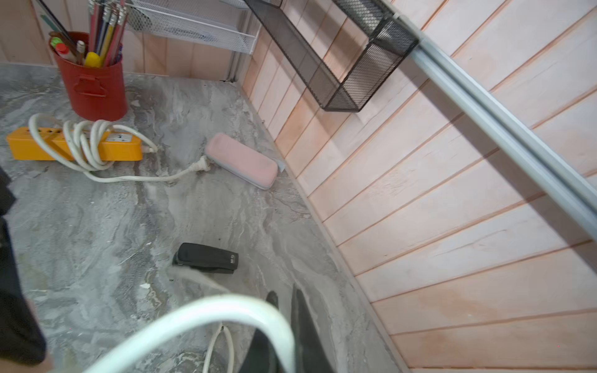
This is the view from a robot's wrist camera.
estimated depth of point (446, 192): 36.2 cm
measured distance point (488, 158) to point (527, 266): 15.6 cm
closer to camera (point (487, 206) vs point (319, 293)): Point (487, 206)
